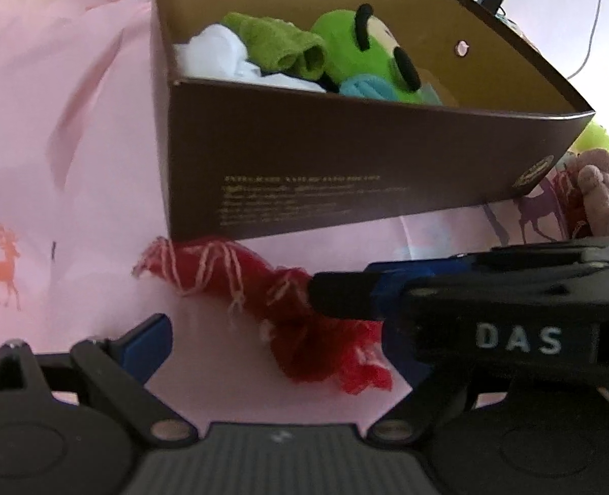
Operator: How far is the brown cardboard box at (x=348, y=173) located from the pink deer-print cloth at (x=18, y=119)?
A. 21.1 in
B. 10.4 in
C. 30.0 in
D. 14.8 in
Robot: B. 10.4 in
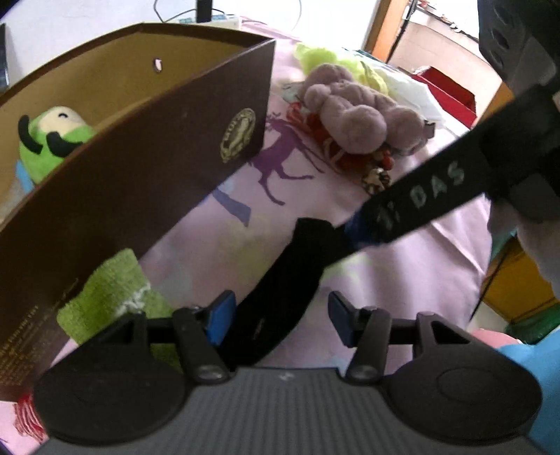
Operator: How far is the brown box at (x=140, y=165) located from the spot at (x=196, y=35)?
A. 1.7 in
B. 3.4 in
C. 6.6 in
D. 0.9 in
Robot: C. 6.6 in
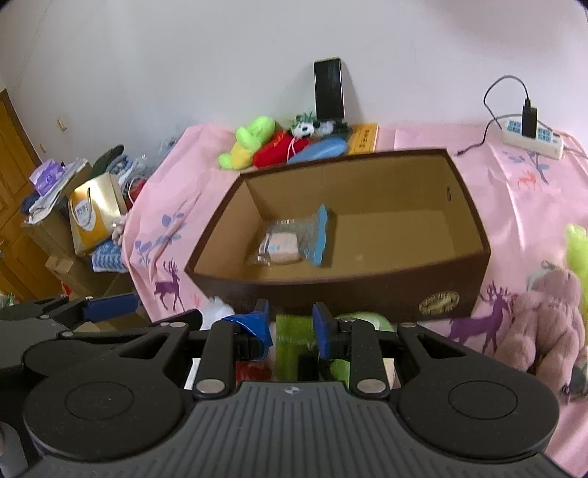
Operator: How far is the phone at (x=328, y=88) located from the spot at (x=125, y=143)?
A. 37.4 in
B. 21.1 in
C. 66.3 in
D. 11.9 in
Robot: A. 37.4 in
